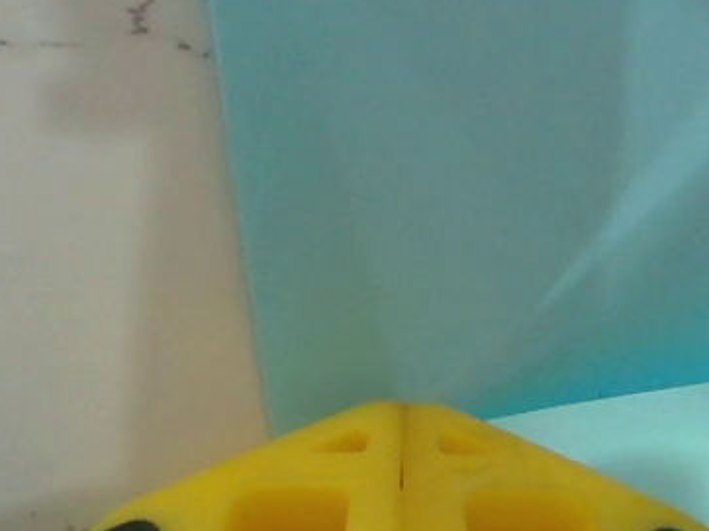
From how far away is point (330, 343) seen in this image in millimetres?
89

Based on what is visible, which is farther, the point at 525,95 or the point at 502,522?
the point at 525,95

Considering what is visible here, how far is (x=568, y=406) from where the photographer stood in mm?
111

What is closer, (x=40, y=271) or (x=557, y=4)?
(x=40, y=271)

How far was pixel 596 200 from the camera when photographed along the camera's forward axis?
104 mm

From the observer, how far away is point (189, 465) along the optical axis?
0.084 metres

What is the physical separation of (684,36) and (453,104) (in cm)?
4.1

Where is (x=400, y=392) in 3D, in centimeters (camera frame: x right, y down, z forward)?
(0.6, 1.5, 9.5)

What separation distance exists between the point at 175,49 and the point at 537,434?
0.071 m

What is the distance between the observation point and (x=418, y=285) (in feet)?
0.305

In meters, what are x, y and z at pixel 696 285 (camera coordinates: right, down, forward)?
(0.054, 0.003, 0.118)

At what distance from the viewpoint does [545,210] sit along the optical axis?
0.328 feet

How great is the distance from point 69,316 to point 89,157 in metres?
0.015

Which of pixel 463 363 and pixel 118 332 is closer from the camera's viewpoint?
pixel 118 332

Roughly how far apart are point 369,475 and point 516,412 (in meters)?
0.038

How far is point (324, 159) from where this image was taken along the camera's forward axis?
0.084 metres

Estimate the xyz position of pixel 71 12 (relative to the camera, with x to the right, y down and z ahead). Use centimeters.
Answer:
(-2.6, -2.3, 6.9)

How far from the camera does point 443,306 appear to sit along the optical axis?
0.095 metres

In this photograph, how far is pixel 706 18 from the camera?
0.107 meters
